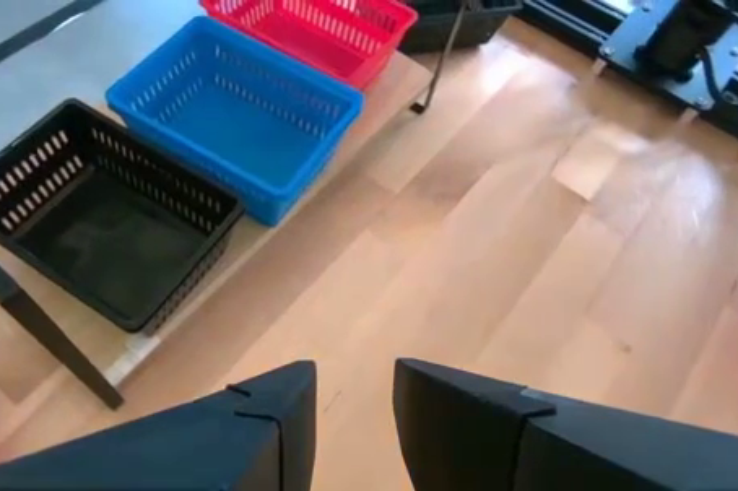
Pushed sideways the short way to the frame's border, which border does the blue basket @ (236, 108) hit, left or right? left
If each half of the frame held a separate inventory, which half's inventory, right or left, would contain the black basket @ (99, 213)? left
